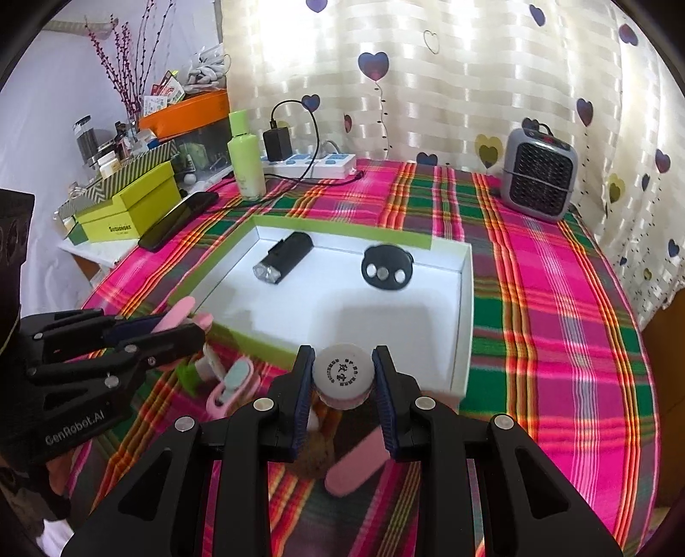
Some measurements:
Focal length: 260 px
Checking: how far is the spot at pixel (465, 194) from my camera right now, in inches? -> About 15 in.
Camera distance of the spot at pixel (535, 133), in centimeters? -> About 25 cm.
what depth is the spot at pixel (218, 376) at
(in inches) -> About 6 in.
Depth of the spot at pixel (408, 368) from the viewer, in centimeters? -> About 18 cm.
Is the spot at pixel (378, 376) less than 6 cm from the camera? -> No.
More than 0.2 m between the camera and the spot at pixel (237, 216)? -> Yes.
